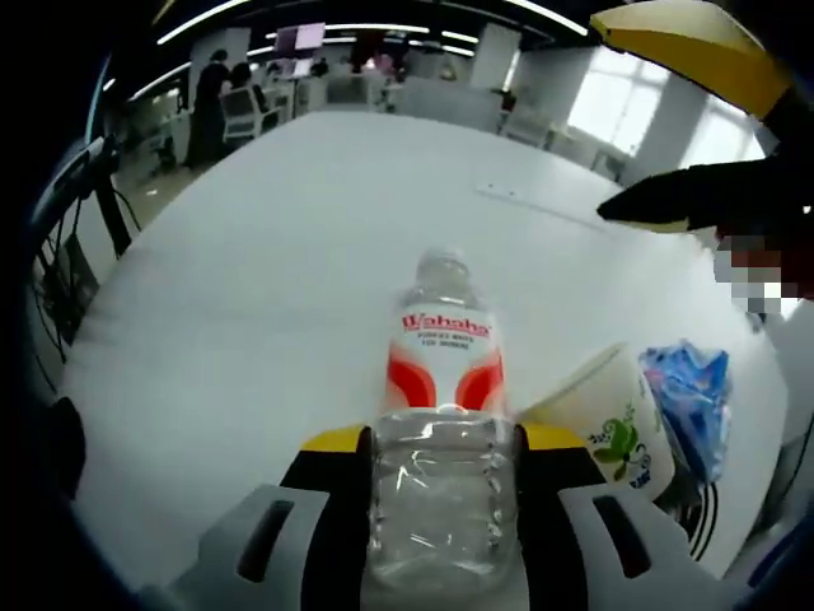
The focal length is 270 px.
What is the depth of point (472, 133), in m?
0.70
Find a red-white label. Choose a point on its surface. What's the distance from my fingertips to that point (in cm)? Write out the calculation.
Where the fingertips would meet: at (427, 417), depth ≈ 12.4 cm
Red-white label: at (445, 353), depth ≈ 9.7 cm
Forward = object depth − fingertip depth = 9.7 − 12.4 = -2.7 cm
Right of the fingertips ≈ 0.7 cm
Down from the fingertips ≈ -3.6 cm
Distance = √(forward² + right² + down²) = √((-2.7)² + 0.7² + (-3.6)²) = 4.6 cm
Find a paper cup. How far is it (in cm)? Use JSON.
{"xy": [606, 404], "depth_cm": 9.3}
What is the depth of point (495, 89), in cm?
243.7
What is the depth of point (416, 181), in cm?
33.3
